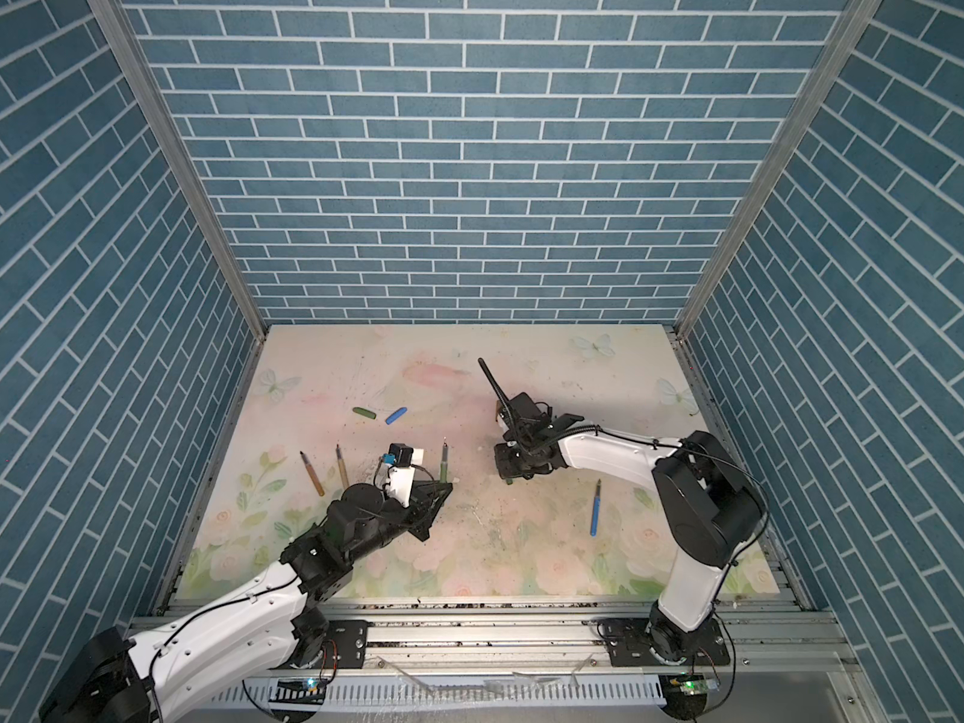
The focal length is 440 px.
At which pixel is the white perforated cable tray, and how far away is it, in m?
(337, 694), 0.712 m
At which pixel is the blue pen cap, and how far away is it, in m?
(398, 413), 1.051 m
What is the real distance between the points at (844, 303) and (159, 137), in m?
1.274
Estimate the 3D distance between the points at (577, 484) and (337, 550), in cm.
54.1
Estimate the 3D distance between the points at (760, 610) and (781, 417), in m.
0.369
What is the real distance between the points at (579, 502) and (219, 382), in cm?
87.6
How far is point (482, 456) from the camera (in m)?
0.991
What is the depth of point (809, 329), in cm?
83.3
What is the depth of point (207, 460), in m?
1.026
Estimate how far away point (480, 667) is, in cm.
73.7
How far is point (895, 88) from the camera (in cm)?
67.5
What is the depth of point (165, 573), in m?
0.868
